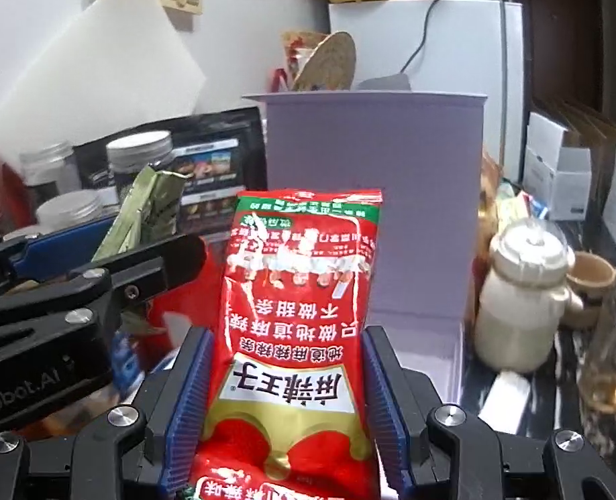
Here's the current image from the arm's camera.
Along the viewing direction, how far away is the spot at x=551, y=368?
roughly 40.4 cm

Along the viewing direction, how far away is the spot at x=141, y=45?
roughly 50.4 cm

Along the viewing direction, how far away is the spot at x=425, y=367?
roughly 43.0 cm

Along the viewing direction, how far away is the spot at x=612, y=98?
roughly 264.6 cm

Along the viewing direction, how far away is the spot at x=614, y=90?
roughly 260.4 cm

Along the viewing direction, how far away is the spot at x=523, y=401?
roughly 35.3 cm

